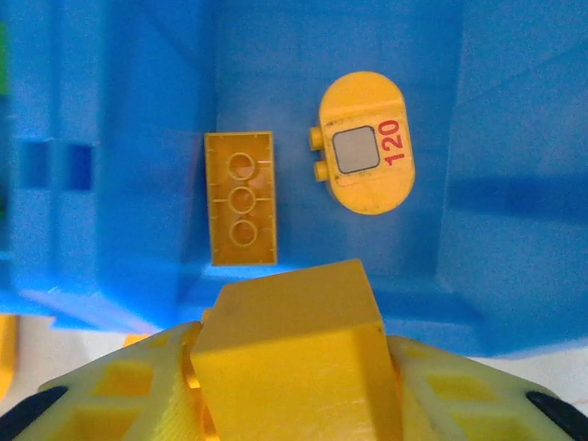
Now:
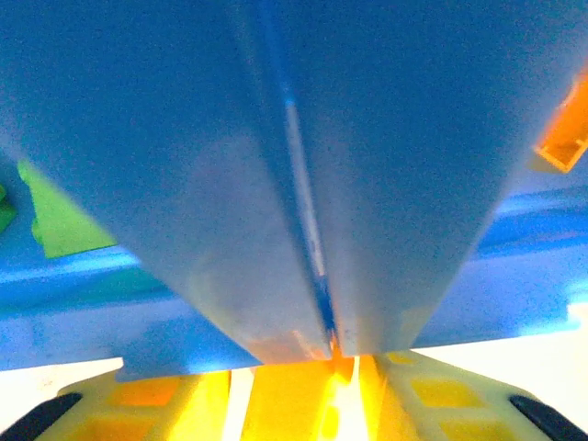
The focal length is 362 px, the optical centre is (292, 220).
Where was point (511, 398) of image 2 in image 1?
on the gripper
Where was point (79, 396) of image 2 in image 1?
on the gripper
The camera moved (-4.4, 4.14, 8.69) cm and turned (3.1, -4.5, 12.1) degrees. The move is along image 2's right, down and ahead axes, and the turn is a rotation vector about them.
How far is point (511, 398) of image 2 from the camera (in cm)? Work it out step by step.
Match in image 1: it moves with the camera, so can't triangulate
Depth by eye ≈ 6.1 cm
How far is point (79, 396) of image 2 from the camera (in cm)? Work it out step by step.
Match in image 1: it moves with the camera, so can't triangulate
Depth by eye ≈ 6.1 cm
